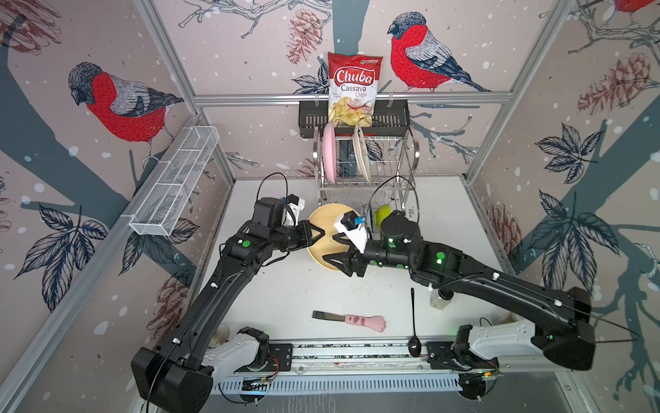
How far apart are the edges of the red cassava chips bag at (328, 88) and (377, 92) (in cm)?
16.9
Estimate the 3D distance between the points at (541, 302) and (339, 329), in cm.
57.1
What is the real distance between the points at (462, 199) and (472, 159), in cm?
20.5
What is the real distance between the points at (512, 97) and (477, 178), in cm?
41.4
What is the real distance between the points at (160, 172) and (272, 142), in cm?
48.3
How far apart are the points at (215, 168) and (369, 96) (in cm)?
77.3
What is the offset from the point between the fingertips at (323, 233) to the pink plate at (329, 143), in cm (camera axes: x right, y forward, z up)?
1.8, -1.8, 26.1
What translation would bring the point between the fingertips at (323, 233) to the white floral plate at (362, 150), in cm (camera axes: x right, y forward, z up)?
13.0, 15.6, 27.4
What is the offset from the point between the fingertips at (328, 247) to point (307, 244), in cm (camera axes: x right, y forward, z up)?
-5.1, 0.0, 0.9
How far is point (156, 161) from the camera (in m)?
0.784
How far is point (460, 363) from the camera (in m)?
0.717
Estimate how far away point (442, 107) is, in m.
1.007
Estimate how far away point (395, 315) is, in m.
0.824
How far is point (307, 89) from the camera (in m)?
0.958
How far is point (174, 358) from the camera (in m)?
0.380
